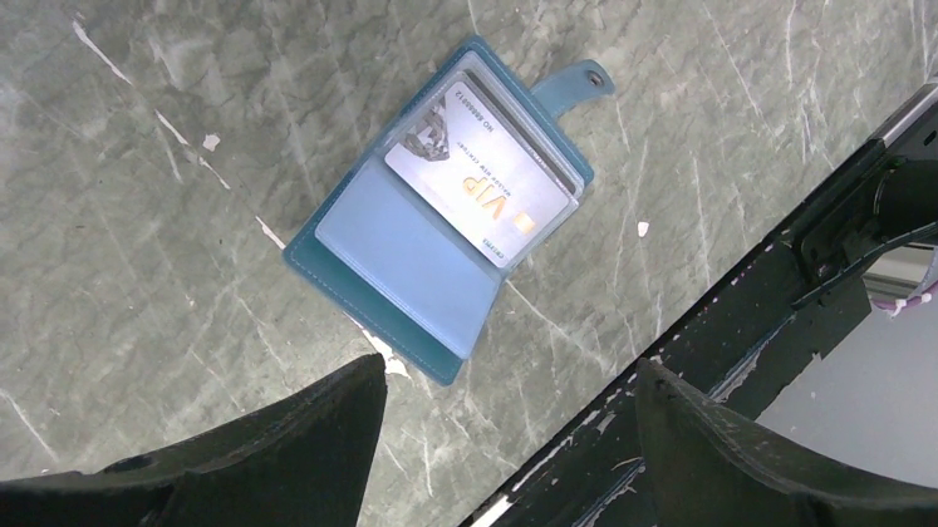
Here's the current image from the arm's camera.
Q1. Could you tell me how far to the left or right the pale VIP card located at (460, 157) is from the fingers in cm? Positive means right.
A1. -3.1

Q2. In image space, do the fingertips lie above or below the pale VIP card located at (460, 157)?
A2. below

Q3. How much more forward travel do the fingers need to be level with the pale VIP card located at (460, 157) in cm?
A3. 14.9

